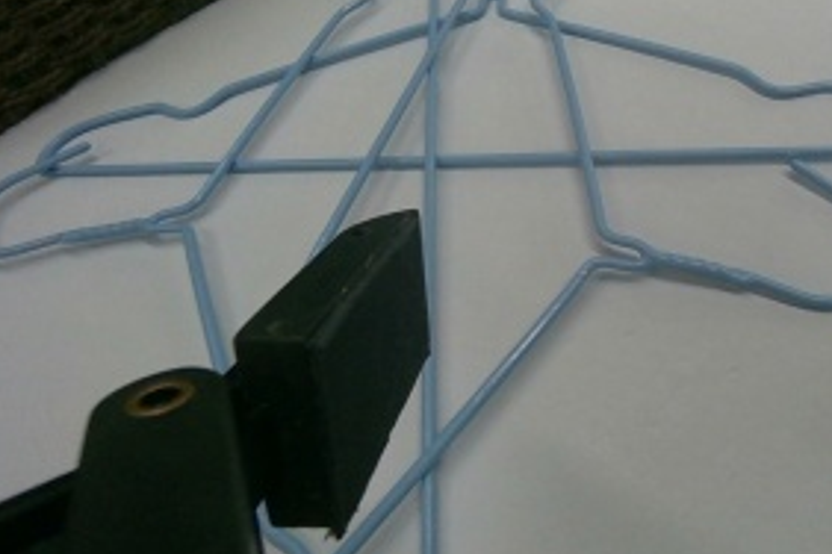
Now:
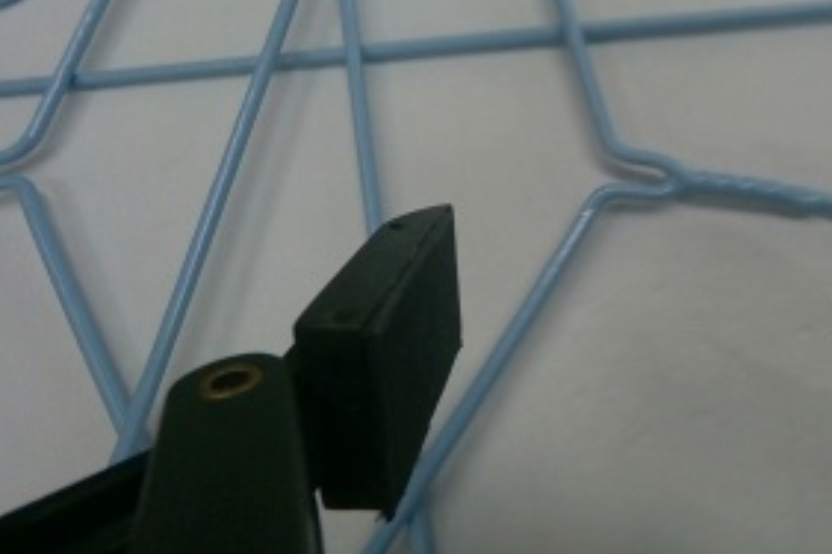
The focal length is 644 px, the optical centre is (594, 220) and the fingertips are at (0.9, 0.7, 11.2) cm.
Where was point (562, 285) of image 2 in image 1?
[555, 327]
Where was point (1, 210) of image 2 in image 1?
[165, 247]
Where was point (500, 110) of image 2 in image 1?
[527, 205]
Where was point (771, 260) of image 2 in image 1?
[713, 320]
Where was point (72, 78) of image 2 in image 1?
[232, 164]
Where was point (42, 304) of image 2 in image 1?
[182, 314]
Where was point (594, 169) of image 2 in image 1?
[590, 249]
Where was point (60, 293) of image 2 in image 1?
[200, 306]
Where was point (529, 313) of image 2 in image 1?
[527, 345]
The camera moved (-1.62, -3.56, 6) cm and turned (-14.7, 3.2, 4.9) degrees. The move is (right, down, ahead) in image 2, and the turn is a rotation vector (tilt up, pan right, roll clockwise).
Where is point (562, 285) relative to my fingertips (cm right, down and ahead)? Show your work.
Same point in image 1: (555, 327)
Lens distortion: small
Corrected for the turn = (555, 327) rotated by (14.7, -3.2, -4.9) degrees = (521, 165)
Parallax in y = 165 - 285 = -120 px
Pixels from centre = 165 - 220 = -55 px
Depth = (focal length × move down - pixels from centre × move ahead) / parallax = (644 × (-3.56) - (-55) × 6) / (-120) = (-2292.64 - (-330)) / (-120) = -1962.64 / (-120) = 16.4 cm
Right of the camera = (x - centre x) × depth / focal length = (562 - 594) × 16.4 / 644 = -0.8 cm
Down from the camera = (y - centre y) × depth / focal length = (285 - 220) × 16.4 / 644 = 1.7 cm
From the fingertips = (right, down, depth) - fingertips = (-0.8, 1.7, 16.4) - (0.9, 0.7, 11.2) = (-1.7, 1.0, 5.2) cm
Between the fingers? no
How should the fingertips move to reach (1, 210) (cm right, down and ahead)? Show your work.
Same point in image 1: (165, 247)
Lens distortion: small
Corrected for the turn = (165, 247) rotated by (14.7, -3.2, -4.9) degrees = (101, 118)
Parallax in x = 101 - 1 = 100 px
Pixels from centre = 101 - 594 = -493 px
Depth = (focal length × move right - pixels from centre × move ahead) / parallax = (644 × (-1.62) - (-493) × 6) / 100 = (-1043.28 - (-2958)) / 100 = 1914.72 / 100 = 19.1 cm
Right of the camera ≈ -17.8 cm
Down from the camera ≈ -0.3 cm
From the fingertips = (right, down, depth) - fingertips = (-17.8, -0.3, 19.1) - (0.9, 0.7, 11.2) = (-18.7, -1.0, 7.9) cm
Between the fingers? no
